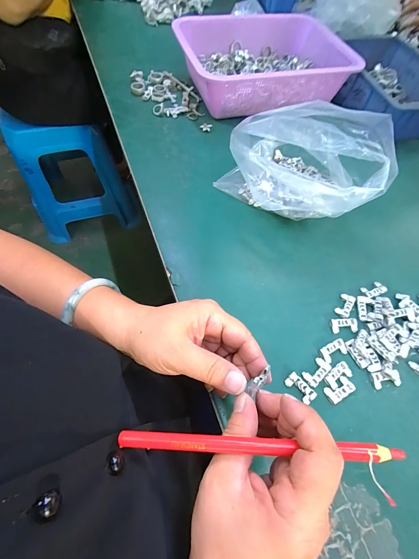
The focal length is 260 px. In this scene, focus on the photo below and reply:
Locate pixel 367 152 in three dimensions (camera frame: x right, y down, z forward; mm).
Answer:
(179, -144, 300)

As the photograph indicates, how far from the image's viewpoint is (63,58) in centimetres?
66.3

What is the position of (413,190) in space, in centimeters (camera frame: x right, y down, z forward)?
(33.6, -14.6, 43.5)

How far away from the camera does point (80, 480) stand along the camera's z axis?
0.13 metres

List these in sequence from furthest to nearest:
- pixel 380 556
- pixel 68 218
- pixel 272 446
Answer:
1. pixel 68 218
2. pixel 380 556
3. pixel 272 446

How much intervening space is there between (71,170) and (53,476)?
151.5 cm

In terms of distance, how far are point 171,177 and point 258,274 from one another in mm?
203

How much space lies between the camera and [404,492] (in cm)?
23.5

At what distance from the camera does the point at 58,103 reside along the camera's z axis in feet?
2.62

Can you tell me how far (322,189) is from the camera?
11.80 inches

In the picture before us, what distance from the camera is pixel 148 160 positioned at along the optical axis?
0.42m

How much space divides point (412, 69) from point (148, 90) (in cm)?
53.1

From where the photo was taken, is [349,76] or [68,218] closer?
[349,76]

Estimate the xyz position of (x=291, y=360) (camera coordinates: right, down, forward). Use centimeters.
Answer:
(8.8, 8.6, 28.2)

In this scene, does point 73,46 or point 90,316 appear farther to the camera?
point 73,46

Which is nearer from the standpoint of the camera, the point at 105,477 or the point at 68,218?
the point at 105,477

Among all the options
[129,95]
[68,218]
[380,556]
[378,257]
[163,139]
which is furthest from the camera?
[68,218]

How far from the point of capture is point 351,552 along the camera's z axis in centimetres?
21.1

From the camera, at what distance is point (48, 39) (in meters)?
0.63

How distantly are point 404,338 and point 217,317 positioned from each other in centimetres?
22.6

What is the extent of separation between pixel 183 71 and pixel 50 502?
71.7 cm

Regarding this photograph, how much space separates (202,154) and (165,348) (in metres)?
0.36

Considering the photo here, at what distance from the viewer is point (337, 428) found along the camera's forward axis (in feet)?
0.83
